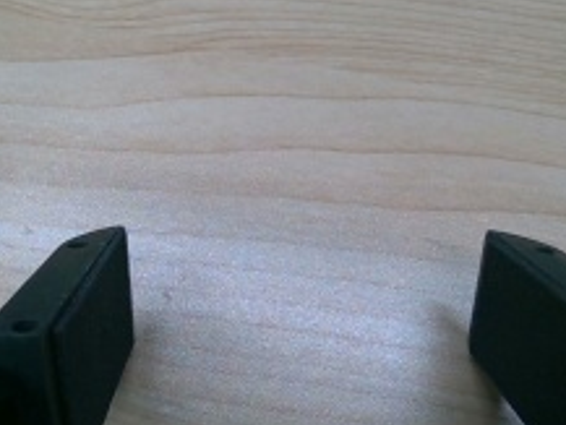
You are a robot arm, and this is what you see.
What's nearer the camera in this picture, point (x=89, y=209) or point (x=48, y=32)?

Point (x=89, y=209).

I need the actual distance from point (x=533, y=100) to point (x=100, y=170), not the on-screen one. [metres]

0.104 m.

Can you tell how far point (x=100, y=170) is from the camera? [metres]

0.125 m.

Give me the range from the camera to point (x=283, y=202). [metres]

0.123 m.

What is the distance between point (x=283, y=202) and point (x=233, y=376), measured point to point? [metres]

0.039 m.

